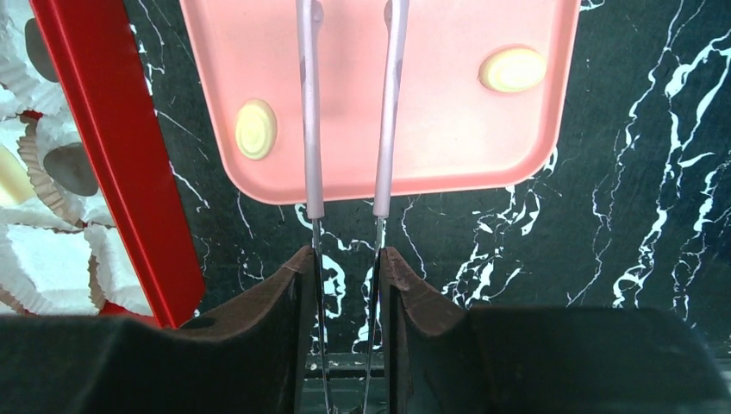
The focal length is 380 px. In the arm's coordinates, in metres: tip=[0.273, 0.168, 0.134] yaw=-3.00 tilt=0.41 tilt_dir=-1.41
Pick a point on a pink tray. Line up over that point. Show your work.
Pink tray: at (476, 134)
Spot straight below the gripper: (353, 158)
Error right in the image ~ 0.082 m
Error up in the image ~ 0.017 m
Image right, in the arm's axes = (cos(yaw), sin(yaw)) = (cos(-3.00), sin(-3.00)) = (-0.990, -0.141)
Image up, in the arm's axes = (-sin(yaw), cos(yaw)) = (0.141, -0.990)
Move = error right * image right + error up * image up = 0.082 * (-0.990, -0.141) + 0.017 * (0.141, -0.990) = (-0.079, -0.028) m
New position = tip + move = (0.273, 0.168) + (-0.079, -0.028) = (0.194, 0.140) m
Distance to move = sqrt((-0.079)**2 + (-0.028)**2) = 0.084 m
Already lined up (within 0.02 m)? 0.084 >= 0.02, so no
